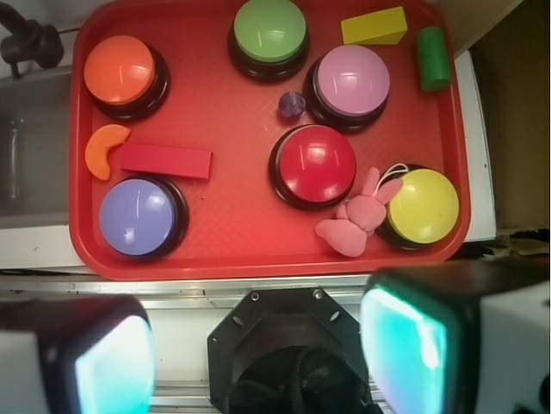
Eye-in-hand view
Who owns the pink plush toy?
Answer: Can't tell from the photo.
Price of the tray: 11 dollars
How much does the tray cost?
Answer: The tray costs 11 dollars.
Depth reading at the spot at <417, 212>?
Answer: 26.6 cm
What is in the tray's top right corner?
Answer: A green cylinder-shaped block.
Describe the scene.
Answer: A red tray holds several round, colourful push buttons with dark bases, along with a few small blocks and a pink plush toy. A metal sink and a dark faucet are partly visible on the left. Parts of a gripper with bright cyan-lit areas show along the bottom.
